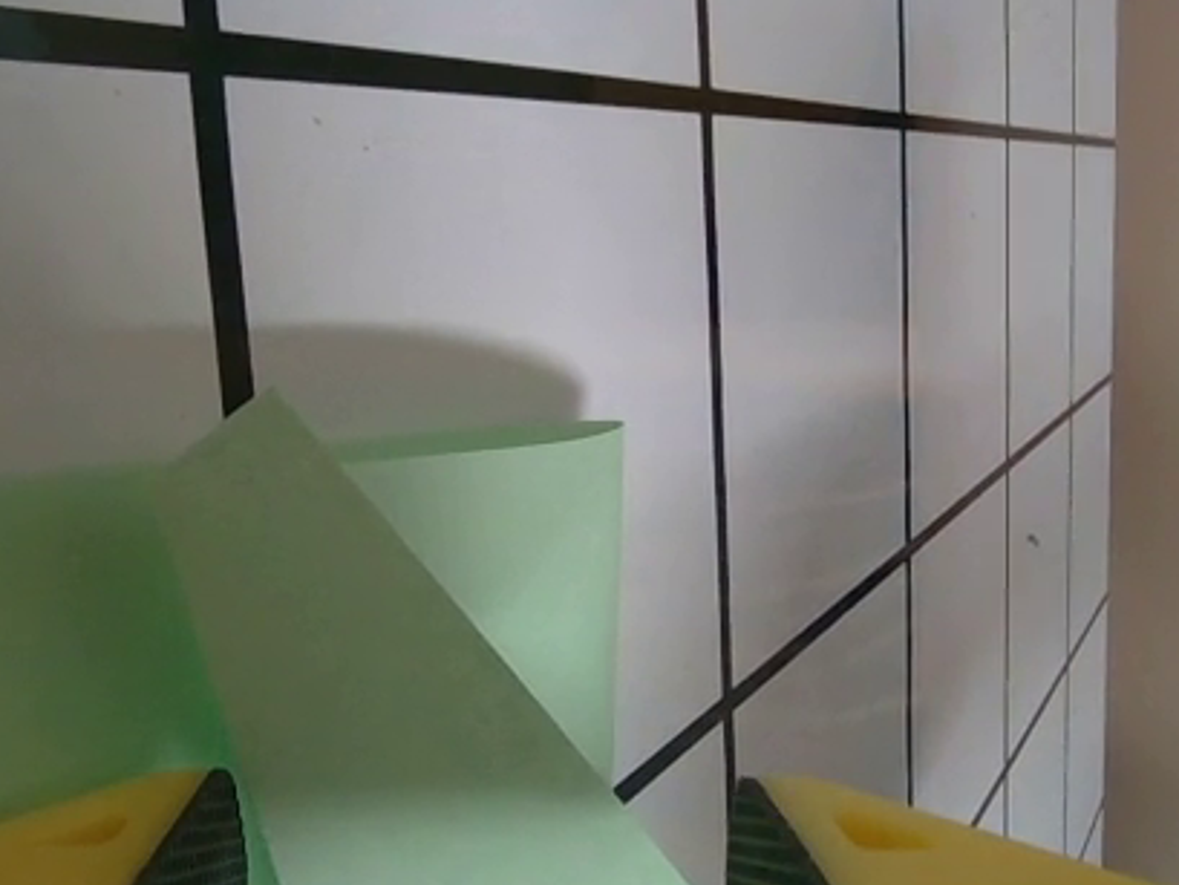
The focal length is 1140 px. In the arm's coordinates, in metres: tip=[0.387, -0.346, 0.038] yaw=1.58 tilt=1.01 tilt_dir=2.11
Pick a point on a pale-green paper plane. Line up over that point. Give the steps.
Pale-green paper plane: pixel (416, 693)
Going straight down, the gripper lands at: (484, 825)
Offset right in the image ~ -0.004 m
Offset up in the image ~ 0.011 m
Image right, in the arm's axes = (cos(yaw), sin(yaw)) = (cos(1.58), sin(1.58)) = (-0.009, 1.000)
Image up, in the arm's axes = (-sin(yaw), cos(yaw)) = (-1.000, -0.009)
Move = offset right * image right + offset up * image up = -0.004 * (-0.009, 1.000) + 0.011 * (-1.000, -0.009) = (-0.011, -0.004) m
Goal = tip + move = (0.387, -0.346) + (-0.011, -0.004) = (0.376, -0.350) m
Length of the move = sqrt((-0.011)**2 + (-0.004)**2) = 0.012 m
Lined up before the move (within 0.02 m)? 0.012 < 0.02, so yes
